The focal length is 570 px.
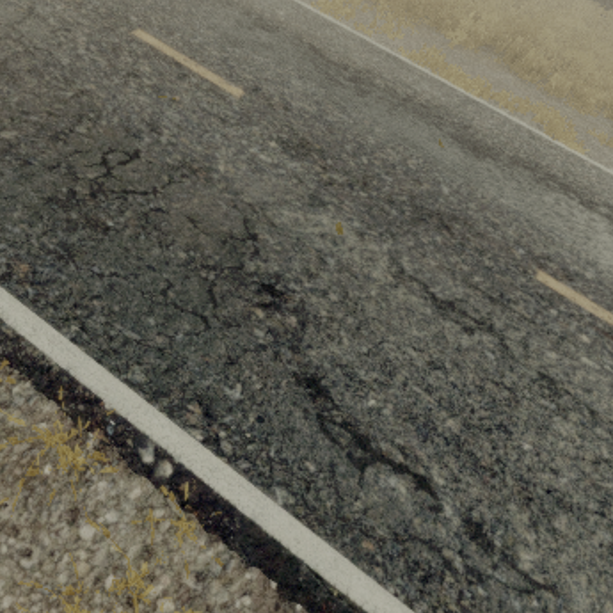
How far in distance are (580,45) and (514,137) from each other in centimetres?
614

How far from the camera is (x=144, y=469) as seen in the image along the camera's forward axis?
11.2 ft

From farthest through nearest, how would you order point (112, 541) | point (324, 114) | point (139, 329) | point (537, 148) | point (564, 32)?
point (564, 32) > point (537, 148) > point (324, 114) > point (139, 329) > point (112, 541)

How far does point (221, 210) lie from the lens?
4.76 m

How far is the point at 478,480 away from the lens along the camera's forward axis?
13.9 feet

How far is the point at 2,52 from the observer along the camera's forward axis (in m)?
4.85

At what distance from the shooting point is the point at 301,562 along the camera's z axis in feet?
11.3

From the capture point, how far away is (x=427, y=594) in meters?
3.65

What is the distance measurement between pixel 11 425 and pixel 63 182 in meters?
2.00

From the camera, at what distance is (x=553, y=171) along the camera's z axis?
25.7 ft

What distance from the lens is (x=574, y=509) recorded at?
4.44 metres

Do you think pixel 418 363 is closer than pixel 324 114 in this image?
Yes

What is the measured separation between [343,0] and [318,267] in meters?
7.13

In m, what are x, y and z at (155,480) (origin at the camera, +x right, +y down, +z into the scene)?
(-0.91, 1.01, 3.40)

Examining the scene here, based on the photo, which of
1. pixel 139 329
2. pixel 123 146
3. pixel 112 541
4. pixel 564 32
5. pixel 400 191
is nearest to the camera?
pixel 112 541

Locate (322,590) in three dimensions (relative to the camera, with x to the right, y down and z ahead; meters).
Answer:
(0.04, 1.53, 3.43)

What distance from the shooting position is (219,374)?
3.87 meters

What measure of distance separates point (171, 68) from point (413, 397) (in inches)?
162

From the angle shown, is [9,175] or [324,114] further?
[324,114]

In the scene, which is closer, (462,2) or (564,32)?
(462,2)

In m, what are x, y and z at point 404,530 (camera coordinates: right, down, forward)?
(0.54, 1.31, 3.81)

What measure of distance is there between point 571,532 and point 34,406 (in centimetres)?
355

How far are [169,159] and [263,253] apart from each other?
49.6 inches
